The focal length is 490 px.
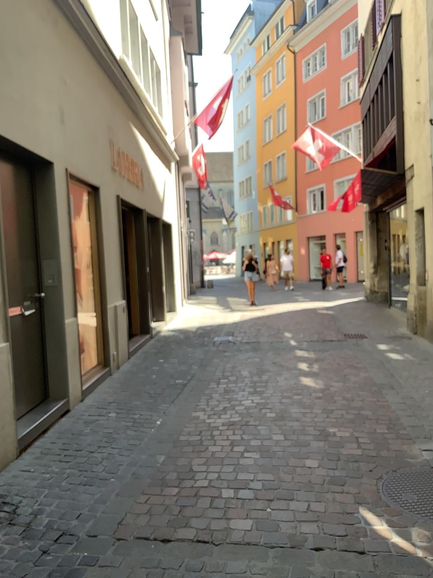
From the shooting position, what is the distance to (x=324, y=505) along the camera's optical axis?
271 centimetres

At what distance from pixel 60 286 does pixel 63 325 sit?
0.36 m

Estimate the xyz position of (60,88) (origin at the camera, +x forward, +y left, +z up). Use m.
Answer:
(4.76, 1.53, 1.94)

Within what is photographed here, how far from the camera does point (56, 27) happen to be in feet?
15.5

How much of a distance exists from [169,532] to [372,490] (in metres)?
1.23

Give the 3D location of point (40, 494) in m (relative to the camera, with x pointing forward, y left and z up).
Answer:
(2.97, 1.08, -1.26)

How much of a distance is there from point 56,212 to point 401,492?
355cm

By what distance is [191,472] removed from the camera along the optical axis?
3201 millimetres

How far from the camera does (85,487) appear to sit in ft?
10.0

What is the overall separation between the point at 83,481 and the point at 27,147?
2.55 metres

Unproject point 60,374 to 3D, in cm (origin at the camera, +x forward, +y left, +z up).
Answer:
(460, 147, -82)

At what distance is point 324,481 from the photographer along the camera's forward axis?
9.86 feet

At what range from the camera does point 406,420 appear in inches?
161

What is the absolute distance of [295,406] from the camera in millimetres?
4504

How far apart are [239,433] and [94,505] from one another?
136 centimetres

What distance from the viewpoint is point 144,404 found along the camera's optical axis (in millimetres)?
4781

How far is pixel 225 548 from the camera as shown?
2348mm
